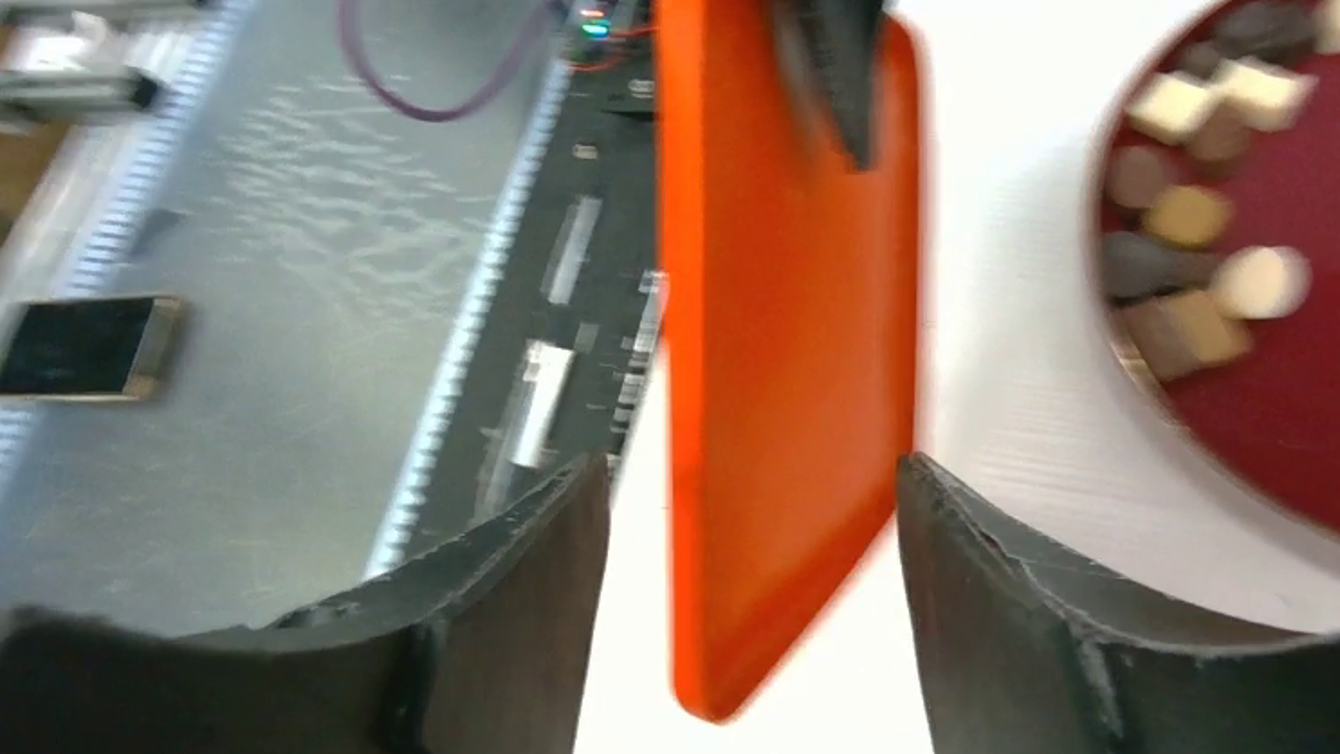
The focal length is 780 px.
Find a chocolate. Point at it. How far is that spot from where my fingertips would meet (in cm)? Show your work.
Where the fingertips would meet: pixel (750, 467), depth: about 15.0 cm
Chocolate: pixel (1265, 29), depth: about 36.6 cm
Forward = object depth - fingertip depth = 36.6 - 15.0 = 21.6 cm
Right of the fingertips: about 24.2 cm
Down from the fingertips: about -18.3 cm
Total distance = sqrt(forward^2 + right^2 + down^2) = sqrt(21.6^2 + 24.2^2 + (-18.3)^2) = 37.2 cm
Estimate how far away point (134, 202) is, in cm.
60.2
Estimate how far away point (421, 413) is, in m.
0.46
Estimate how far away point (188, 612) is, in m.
0.46
